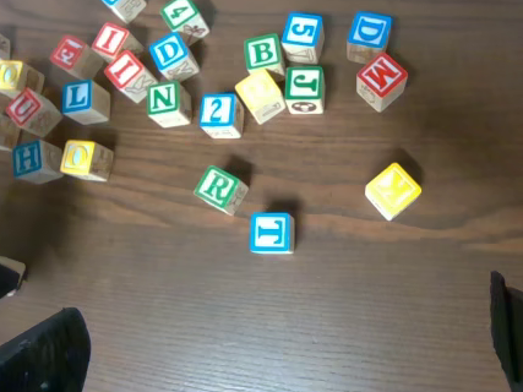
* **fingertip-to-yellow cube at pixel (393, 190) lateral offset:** 8.4 centimetres to the right
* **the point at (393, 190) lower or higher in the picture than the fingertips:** higher
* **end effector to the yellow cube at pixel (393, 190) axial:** 19.9 centimetres
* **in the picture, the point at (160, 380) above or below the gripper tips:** below
